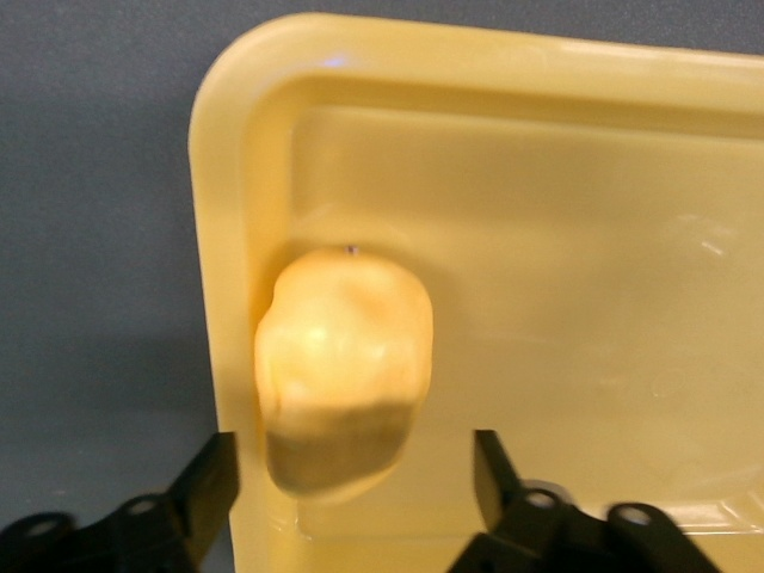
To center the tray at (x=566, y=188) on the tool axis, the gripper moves 7.6 centimetres to the right and 9.9 centimetres up.
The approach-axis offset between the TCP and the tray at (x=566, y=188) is 1.2 centimetres.
